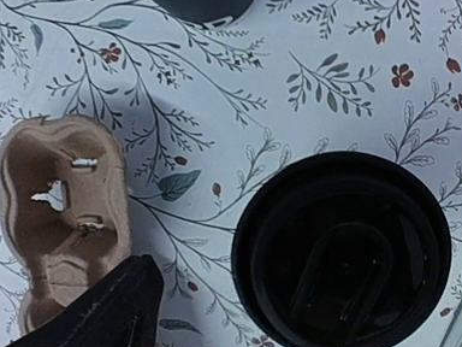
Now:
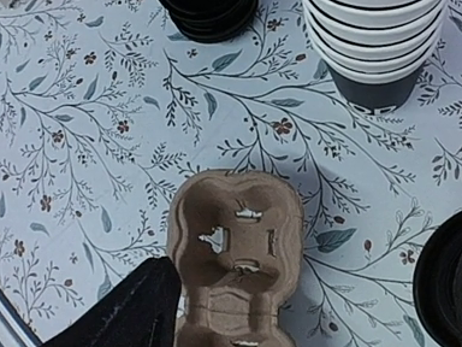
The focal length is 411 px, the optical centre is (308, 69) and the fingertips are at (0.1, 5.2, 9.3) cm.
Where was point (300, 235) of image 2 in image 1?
[127, 187]
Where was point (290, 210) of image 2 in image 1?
[111, 159]
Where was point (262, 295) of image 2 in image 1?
[101, 260]
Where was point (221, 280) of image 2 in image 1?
[62, 244]
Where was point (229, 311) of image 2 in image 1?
[68, 282]
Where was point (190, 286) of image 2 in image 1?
[29, 256]
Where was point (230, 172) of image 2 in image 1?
[46, 120]
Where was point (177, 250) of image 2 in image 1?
[9, 216]
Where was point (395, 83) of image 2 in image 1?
out of view
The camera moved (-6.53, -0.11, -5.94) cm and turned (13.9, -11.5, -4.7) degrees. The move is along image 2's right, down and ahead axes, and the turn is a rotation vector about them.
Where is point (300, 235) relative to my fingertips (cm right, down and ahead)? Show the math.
Match in image 1: (127, 187)
Lens distortion: too large to triangulate
Estimated depth: about 26.8 cm
Right of the camera: about -0.6 cm
Down from the camera: about 11.4 cm
Offset = (right, down, depth) - fingertips = (-0.6, 11.4, 26.8) - (0.1, 5.2, 9.3) = (-0.7, 6.2, 17.5) cm
Would the fingertips close on that exact spot? no
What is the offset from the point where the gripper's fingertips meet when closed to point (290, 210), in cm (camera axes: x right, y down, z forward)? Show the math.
Match in image 1: (111, 159)
Lens distortion: too large to triangulate
Estimated depth: about 27.9 cm
Right of the camera: about -1.3 cm
Down from the camera: about 9.9 cm
Offset = (right, down, depth) - fingertips = (-1.3, 9.9, 27.9) - (0.1, 5.2, 9.3) = (-1.4, 4.7, 18.6) cm
Would the fingertips close on that exact spot? no
